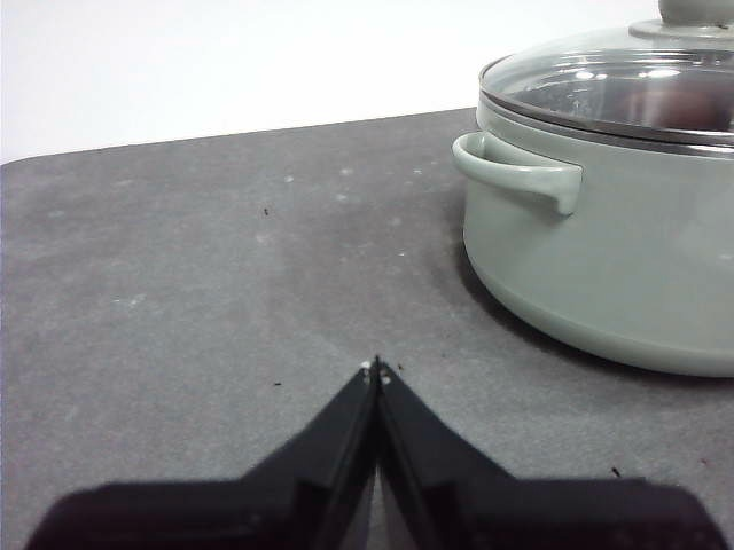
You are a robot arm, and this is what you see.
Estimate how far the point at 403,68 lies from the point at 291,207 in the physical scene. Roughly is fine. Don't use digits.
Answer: Thirty-five centimetres.
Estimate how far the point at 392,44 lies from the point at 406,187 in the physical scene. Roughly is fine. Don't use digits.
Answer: Twenty-nine centimetres.
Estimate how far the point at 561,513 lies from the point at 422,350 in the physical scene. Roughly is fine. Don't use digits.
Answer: Twenty-seven centimetres.
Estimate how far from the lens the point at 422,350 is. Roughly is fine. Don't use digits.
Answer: Thirty-three centimetres.
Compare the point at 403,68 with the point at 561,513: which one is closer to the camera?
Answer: The point at 561,513.
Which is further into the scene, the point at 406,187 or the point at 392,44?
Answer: The point at 392,44.
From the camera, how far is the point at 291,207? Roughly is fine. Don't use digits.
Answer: Fifty-two centimetres.
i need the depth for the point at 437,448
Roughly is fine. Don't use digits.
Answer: Nine centimetres.
